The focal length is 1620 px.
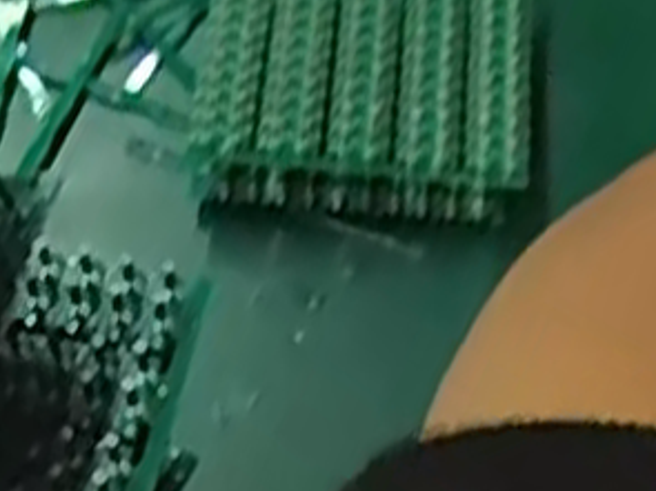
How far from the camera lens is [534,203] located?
1.404ft

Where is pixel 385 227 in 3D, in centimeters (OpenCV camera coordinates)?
(1.5, -0.5, 43.0)

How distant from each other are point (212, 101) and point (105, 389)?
0.17m

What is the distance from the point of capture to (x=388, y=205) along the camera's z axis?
42.9 centimetres

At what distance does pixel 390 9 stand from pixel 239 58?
4.6 cm

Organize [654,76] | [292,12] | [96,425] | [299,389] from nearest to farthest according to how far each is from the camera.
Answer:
1. [96,425]
2. [299,389]
3. [292,12]
4. [654,76]

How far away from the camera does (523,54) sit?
0.44 meters

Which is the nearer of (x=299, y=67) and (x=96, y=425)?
(x=96, y=425)

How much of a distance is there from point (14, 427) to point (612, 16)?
0.979 ft

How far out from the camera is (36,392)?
10.61 inches

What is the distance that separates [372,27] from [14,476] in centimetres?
21.9

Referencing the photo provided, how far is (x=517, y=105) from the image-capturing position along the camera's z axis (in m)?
0.43

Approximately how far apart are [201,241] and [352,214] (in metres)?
0.04

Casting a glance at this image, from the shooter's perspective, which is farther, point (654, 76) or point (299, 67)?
point (654, 76)

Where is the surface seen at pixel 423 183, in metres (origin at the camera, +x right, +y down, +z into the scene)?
(0.025, -0.016, 0.427)

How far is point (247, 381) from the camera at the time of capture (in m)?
0.40

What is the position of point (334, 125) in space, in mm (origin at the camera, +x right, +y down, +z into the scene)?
(2, -31, 426)

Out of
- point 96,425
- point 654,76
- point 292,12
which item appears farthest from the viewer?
point 654,76

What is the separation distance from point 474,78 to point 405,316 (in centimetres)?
7.0

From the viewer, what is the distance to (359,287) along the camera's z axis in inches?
16.60

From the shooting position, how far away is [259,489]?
1.258ft

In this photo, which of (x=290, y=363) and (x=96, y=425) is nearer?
(x=96, y=425)

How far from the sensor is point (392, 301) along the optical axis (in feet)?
1.37
